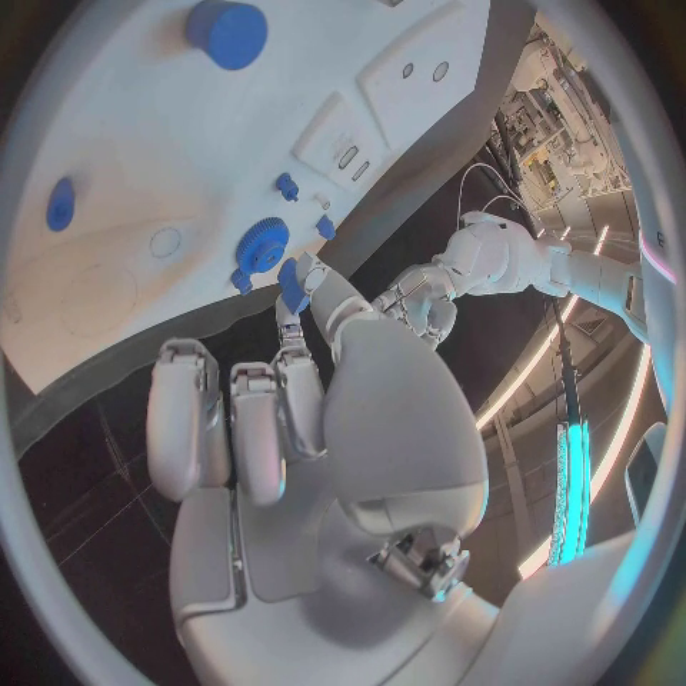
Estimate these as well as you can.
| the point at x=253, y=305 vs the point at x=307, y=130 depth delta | 202mm |
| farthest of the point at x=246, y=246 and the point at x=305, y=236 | the point at x=305, y=236 |
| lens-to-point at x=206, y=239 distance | 125mm |
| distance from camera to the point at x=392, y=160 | 211mm |
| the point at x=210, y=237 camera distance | 128mm |
